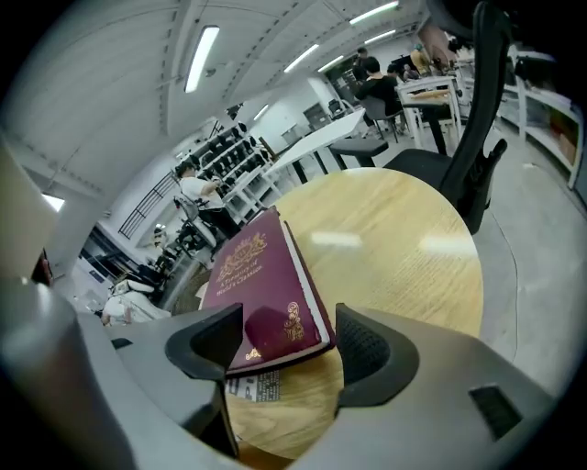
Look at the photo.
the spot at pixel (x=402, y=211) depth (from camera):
17.2cm.
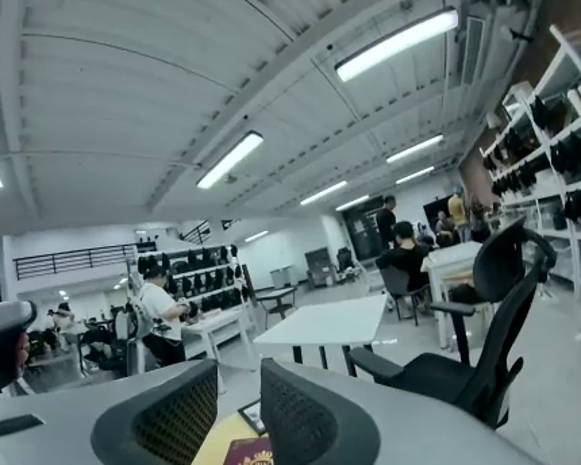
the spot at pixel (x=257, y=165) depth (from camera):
352.2cm.
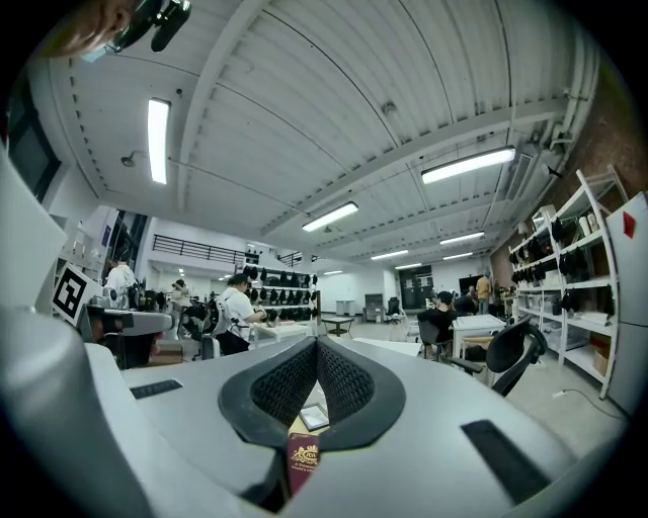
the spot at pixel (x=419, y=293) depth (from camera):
472.6cm.
